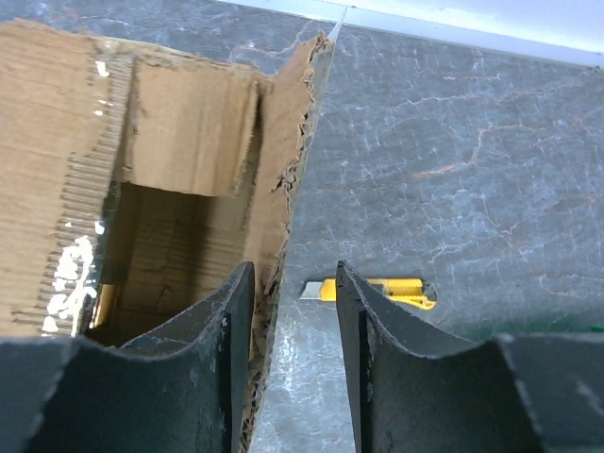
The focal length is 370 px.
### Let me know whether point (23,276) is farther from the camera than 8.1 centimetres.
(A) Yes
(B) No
A

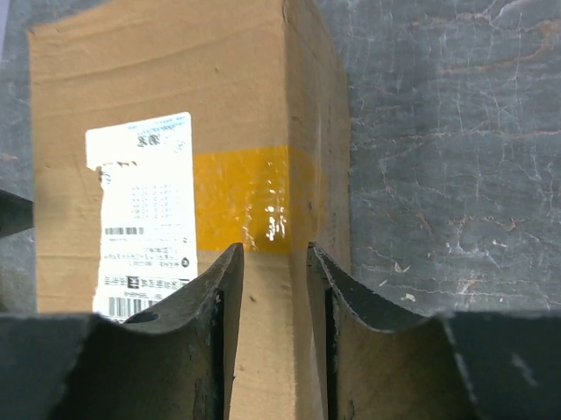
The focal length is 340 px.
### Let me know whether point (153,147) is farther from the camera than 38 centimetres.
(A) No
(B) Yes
A

